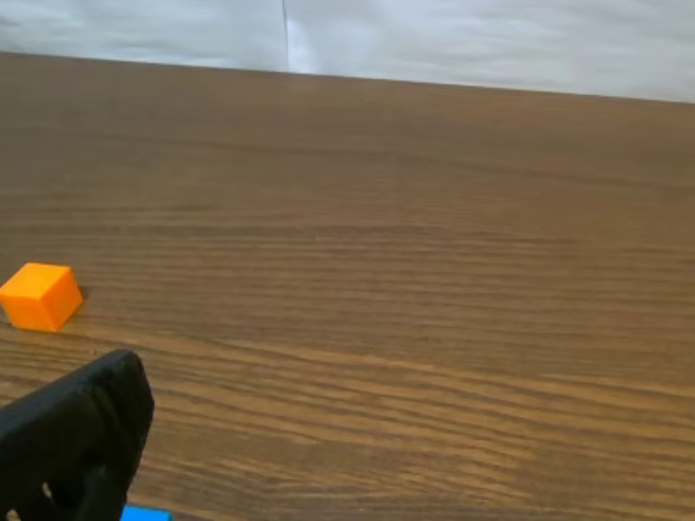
**I need the approach-axis distance from the fingertips to the orange cube.
A) 0.285 meters
B) 0.172 meters
C) 0.104 meters
D) 0.063 meters**
B

**lateral delta fingertips to the orange cube
A) left 0.214 meters
B) right 0.214 meters**
A

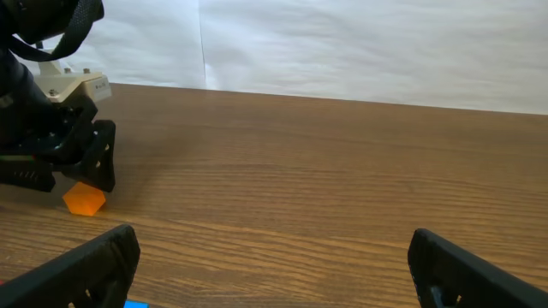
**I need the approach-axis distance from the fingertips to the orange cube.
A) 1.655 meters
B) 0.781 meters
C) 0.368 meters
D) 0.174 meters**
D

**lateral delta fingertips to the orange cube
A) right 0.213 meters
B) left 0.213 meters**
B

